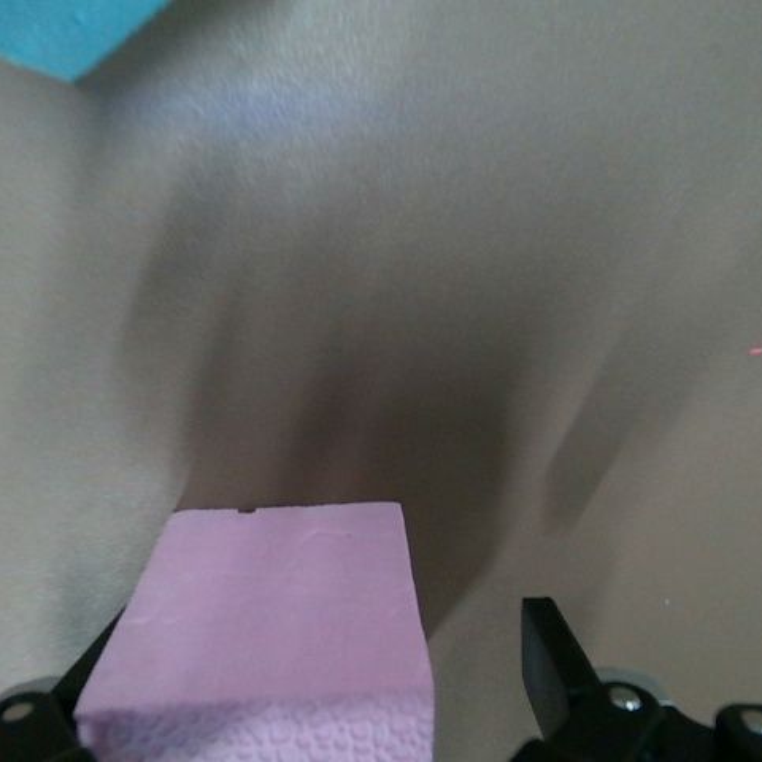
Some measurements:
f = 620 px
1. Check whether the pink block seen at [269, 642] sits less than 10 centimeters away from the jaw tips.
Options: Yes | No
Yes
